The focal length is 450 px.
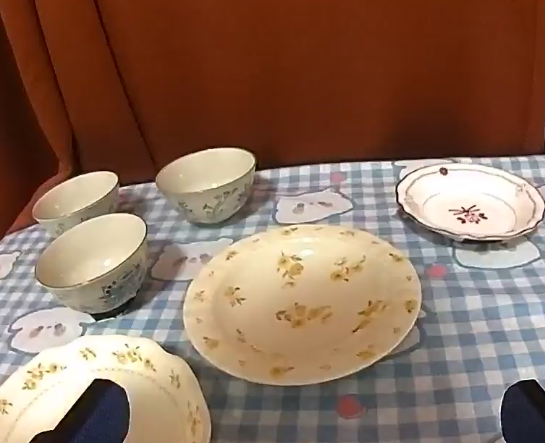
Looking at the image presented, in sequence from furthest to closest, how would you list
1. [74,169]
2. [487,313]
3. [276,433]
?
[74,169]
[487,313]
[276,433]

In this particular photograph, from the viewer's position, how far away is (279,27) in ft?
1.761

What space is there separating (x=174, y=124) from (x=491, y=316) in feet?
1.612

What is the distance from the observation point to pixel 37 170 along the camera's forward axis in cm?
72.0

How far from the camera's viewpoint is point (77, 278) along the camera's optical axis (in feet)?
1.447

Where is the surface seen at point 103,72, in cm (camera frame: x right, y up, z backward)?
(-23.9, 21.1, -57.0)

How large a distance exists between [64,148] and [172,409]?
0.468 metres

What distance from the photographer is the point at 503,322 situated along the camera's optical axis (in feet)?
1.123

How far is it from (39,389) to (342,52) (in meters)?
0.512

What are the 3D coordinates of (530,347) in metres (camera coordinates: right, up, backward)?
(0.212, -0.101, -0.312)

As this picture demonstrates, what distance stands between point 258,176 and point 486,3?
1.311 feet

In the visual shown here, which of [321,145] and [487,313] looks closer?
[487,313]

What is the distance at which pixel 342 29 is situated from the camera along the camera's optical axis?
1.732 feet

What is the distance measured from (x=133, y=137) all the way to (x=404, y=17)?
0.415 meters

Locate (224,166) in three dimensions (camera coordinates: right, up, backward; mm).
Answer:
(-63, 71, -573)

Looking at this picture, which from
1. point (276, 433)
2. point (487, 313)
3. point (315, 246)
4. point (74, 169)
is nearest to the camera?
point (276, 433)

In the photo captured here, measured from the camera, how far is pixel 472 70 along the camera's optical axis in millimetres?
528

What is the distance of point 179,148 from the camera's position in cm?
65.5

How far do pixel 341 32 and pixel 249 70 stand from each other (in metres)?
0.131

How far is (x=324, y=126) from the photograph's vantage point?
611 mm

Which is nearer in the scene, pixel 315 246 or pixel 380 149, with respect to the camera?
pixel 315 246

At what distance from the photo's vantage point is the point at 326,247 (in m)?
0.433

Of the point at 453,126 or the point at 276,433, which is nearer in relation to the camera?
the point at 276,433
